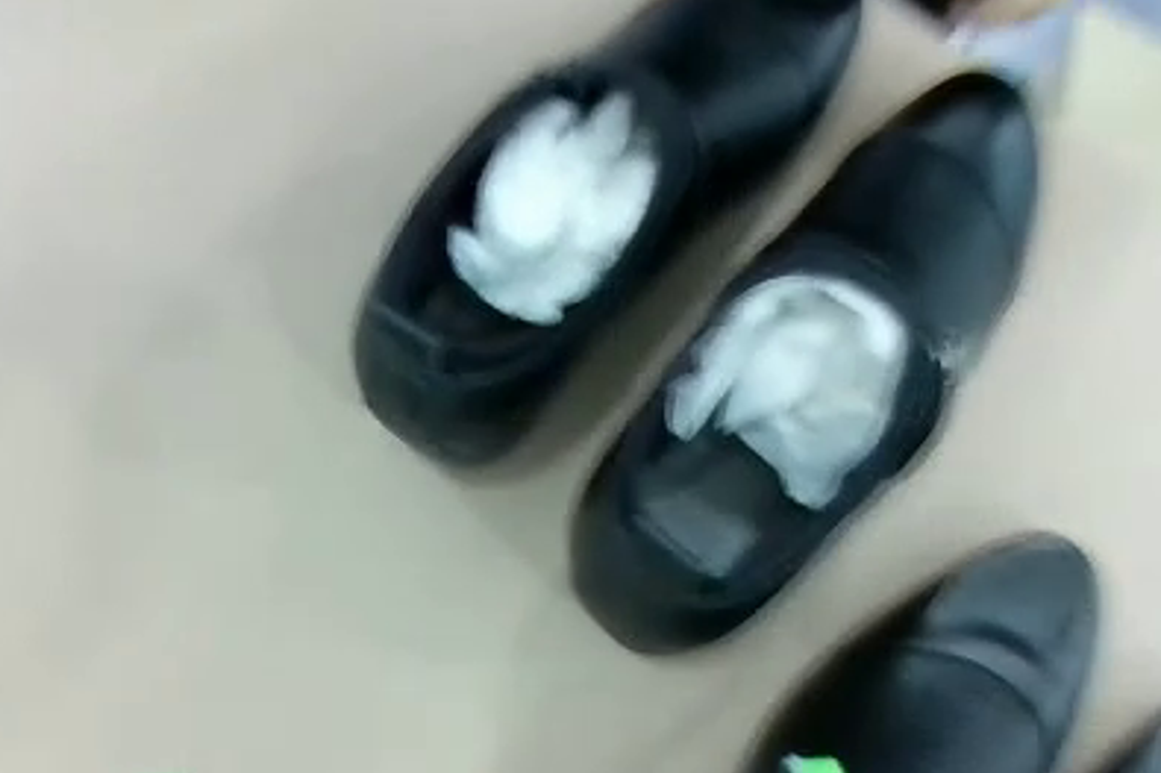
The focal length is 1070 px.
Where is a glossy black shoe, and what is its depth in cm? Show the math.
Position in the image: (730, 63)
Endpoints: (516, 92), (680, 248)
Span in pixels = sqrt((680 - 516)^2 + (248 - 92)^2) = 226 px
Physical span: about 7.4 cm
Depth = focal length * physical span / span in pixels = 1070 * 7.4 / 226 = 35.0 cm
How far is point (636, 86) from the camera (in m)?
0.323
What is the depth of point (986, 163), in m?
0.350
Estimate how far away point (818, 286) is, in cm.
29.7
